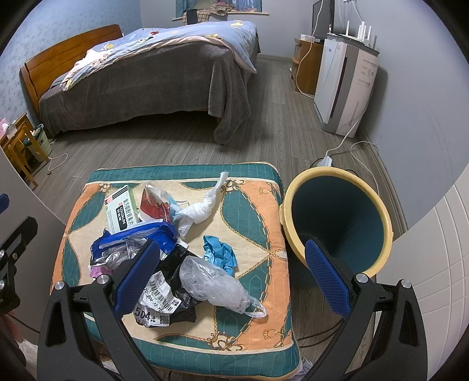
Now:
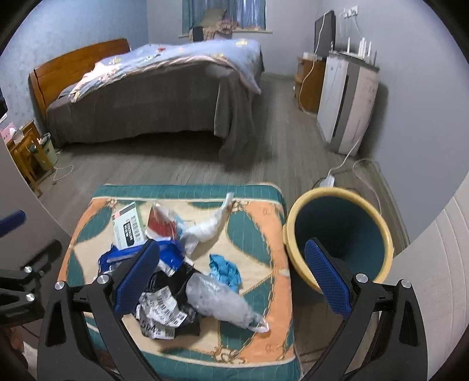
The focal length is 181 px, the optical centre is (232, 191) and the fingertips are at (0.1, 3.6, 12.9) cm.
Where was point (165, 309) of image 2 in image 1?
[158, 295]
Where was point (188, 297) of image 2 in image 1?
[182, 282]
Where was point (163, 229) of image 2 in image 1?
[155, 211]
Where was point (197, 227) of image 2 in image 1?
[191, 208]
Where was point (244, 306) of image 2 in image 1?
[240, 291]
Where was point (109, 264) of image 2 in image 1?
[102, 250]
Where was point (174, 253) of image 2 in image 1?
[166, 235]
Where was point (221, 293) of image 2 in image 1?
[216, 278]
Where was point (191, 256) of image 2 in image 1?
[185, 238]
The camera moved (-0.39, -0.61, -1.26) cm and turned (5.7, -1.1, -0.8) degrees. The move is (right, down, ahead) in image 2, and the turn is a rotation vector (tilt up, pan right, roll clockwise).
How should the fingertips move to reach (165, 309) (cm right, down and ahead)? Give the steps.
Same point in image 1: (158, 295)
Lens distortion: too large to triangulate
Estimated depth ≈ 19.3 cm
Right of the camera ≈ -9.0 cm
Down from the camera ≈ 15.9 cm
From the fingertips = (right, down, depth) − fingertips = (-9.0, 15.9, 19.3) − (0.1, 3.6, 12.9) = (-9.1, 12.3, 6.4) cm
Would the fingertips close on that exact spot? no
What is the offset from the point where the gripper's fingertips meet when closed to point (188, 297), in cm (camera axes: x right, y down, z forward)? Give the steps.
Same point in image 1: (182, 282)
Lens distortion: too large to triangulate
Estimated depth ≈ 21.0 cm
Right of the camera ≈ -6.0 cm
Down from the camera ≈ 14.4 cm
From the fingertips = (right, down, depth) − fingertips = (-6.0, 14.4, 21.0) − (0.1, 3.6, 12.9) = (-6.1, 10.8, 8.1) cm
Would the fingertips close on that exact spot? no
